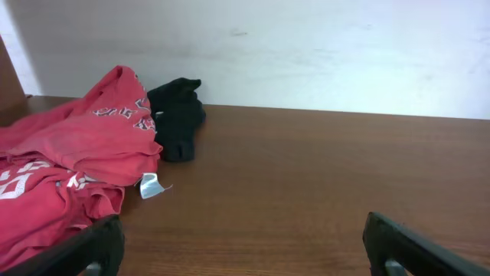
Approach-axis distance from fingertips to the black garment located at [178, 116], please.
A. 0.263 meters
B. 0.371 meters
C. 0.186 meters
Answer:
B
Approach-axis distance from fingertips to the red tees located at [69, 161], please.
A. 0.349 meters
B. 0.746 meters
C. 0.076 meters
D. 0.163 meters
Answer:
D
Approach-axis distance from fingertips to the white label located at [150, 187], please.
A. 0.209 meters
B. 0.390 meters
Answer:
A
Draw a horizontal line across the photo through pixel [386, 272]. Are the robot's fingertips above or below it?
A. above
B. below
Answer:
A
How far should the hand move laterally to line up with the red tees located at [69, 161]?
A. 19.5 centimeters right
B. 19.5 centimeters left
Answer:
B
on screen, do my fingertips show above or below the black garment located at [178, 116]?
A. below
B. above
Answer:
A
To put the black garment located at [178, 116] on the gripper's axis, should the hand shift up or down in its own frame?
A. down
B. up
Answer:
A
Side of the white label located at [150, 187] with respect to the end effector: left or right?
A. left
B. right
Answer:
A
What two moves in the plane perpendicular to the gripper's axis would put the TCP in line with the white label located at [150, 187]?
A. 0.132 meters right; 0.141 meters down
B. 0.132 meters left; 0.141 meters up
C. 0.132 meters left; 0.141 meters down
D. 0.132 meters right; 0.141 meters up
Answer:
C
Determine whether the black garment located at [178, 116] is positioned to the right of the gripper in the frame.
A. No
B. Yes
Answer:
A
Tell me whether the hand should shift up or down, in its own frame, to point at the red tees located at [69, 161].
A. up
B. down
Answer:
B
